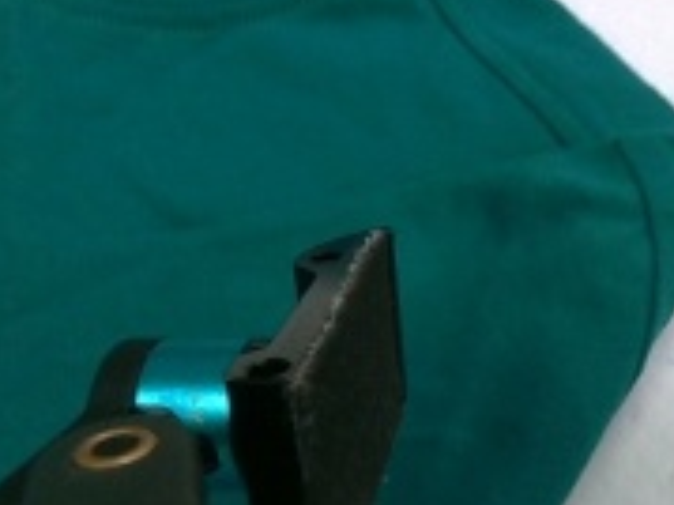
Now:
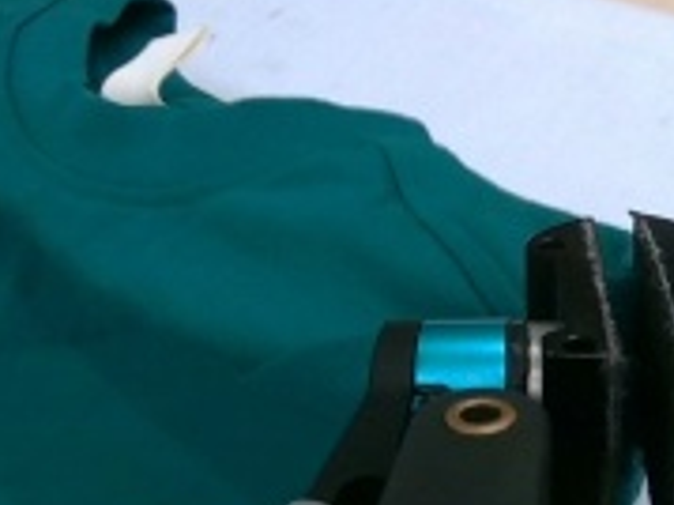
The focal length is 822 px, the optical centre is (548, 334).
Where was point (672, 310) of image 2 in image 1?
on the gripper
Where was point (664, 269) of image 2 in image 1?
on the gripper
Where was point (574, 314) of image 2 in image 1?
on the gripper
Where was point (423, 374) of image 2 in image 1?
on the gripper
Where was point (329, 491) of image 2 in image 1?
on the gripper
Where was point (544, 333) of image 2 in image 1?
on the gripper
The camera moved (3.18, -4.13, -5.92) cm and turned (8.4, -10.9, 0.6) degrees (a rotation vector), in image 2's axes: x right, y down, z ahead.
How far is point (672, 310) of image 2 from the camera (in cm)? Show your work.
Match in image 1: it moves with the camera, so can't triangulate
Depth by eye ~ 9.5 cm
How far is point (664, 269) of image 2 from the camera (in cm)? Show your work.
Match in image 1: it moves with the camera, so can't triangulate
Depth by eye ~ 10.4 cm
